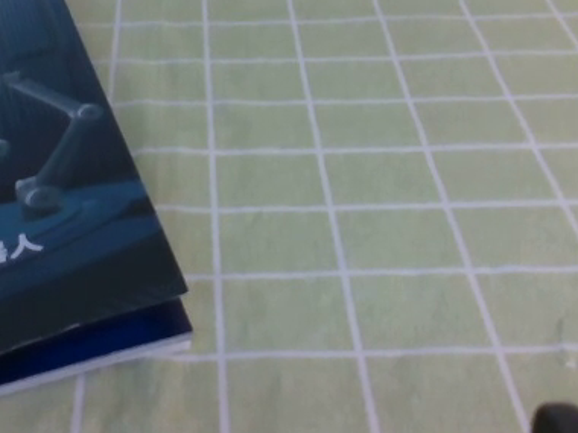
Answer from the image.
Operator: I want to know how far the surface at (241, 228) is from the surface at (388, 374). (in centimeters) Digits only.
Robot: 9.1
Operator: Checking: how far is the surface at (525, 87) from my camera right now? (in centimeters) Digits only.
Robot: 47.6
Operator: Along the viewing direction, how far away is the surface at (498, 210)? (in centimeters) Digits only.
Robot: 40.2
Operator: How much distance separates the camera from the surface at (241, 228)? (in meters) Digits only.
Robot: 0.382
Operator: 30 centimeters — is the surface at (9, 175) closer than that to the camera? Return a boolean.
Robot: False
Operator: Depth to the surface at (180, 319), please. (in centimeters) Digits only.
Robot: 33.2
